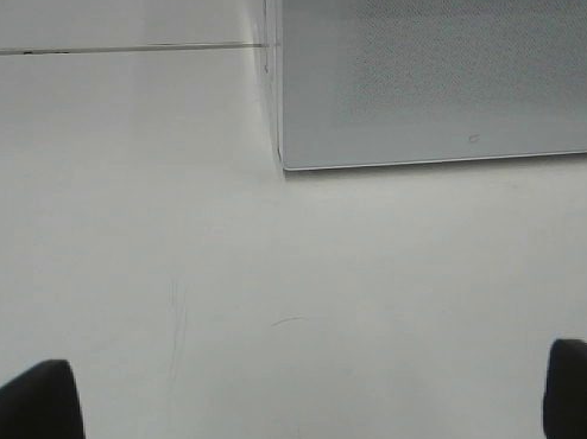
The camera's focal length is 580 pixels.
(1) Please report the distance between the lens and the microwave @ <473, 72>.
Solution: 49 centimetres
(2) What side-to-side motion aligns the claw with the microwave @ <473, 72>?
Solution: right 14 centimetres
